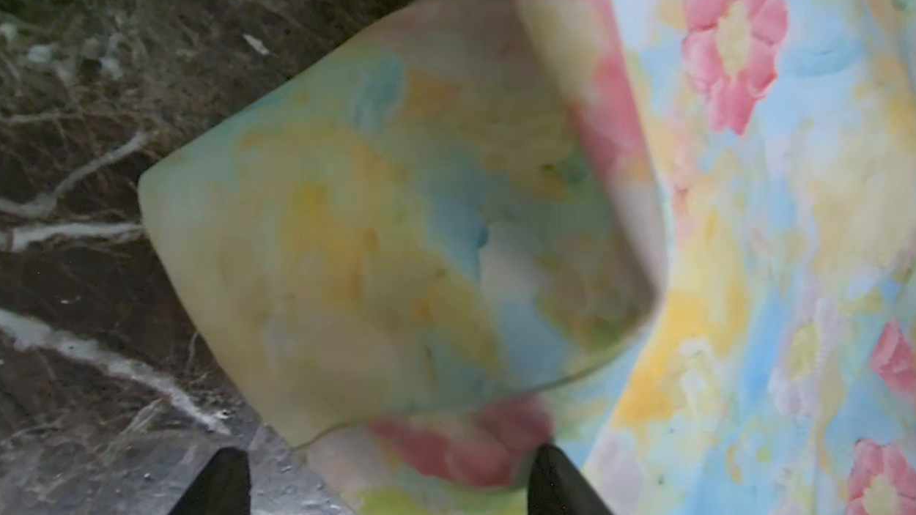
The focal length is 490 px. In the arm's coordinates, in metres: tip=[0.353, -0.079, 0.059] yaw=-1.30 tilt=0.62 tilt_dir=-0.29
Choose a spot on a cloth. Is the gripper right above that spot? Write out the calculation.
Cloth: at (790, 239)
Going straight down, the gripper lands at: (318, 398)
Gap right in the image ≈ 0.151 m
Gap up in the image ≈ 0.042 m
Image right, in the arm's axes = (cos(yaw), sin(yaw)) = (cos(-1.30), sin(-1.30)) = (0.267, -0.964)
Image up, in the arm's axes = (-sin(yaw), cos(yaw)) = (0.964, 0.267)
Move = gap right × image right + gap up × image up = 0.151 × (0.267, -0.964) + 0.042 × (0.964, 0.267) = (0.081, -0.134) m
Target = tip + move = (0.353, -0.079) + (0.081, -0.134) = (0.434, -0.213) m
Length of the move = √(0.081² + (-0.134)²) = 0.157 m
Lined up (within 0.02 m)? 0.157 ≥ 0.02, so no
